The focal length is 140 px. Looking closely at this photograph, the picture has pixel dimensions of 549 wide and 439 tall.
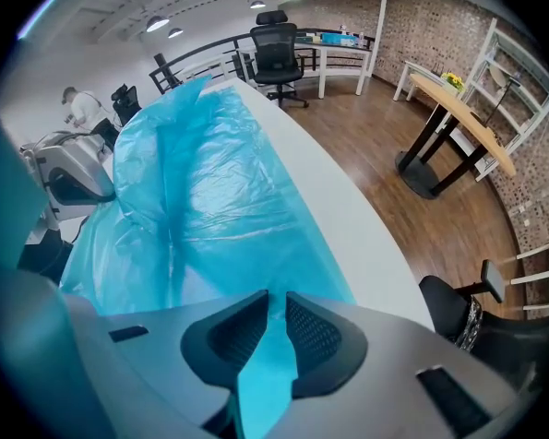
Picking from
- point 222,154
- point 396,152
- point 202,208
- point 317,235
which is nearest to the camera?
point 317,235

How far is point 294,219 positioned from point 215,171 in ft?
0.39

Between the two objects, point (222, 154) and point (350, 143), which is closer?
point (222, 154)

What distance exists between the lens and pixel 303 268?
110mm

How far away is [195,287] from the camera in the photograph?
117 millimetres

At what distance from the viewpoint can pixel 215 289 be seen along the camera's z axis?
125 millimetres

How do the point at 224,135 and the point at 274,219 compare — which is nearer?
the point at 274,219

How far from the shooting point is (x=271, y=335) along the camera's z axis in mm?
99

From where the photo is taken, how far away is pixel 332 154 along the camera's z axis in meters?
1.13

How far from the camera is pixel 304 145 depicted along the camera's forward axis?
16.2 cm

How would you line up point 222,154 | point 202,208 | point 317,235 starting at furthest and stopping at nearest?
point 222,154
point 202,208
point 317,235

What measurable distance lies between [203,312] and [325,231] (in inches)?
4.28

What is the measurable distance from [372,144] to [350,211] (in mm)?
1549

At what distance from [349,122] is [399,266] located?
71.80 inches

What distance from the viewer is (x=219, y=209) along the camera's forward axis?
0.14 meters

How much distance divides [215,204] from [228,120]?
6.56 inches

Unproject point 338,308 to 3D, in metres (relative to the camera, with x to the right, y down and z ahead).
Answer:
(0.038, 0.054, 0.071)

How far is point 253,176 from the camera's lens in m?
0.15

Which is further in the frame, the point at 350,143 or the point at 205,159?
the point at 350,143

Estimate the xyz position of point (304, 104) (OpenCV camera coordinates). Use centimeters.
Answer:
(36.4, -146.8, 146.1)

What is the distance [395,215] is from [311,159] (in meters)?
1.12

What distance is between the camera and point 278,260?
0.12 metres

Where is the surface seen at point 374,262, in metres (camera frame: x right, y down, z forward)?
(0.086, 0.037, 0.102)
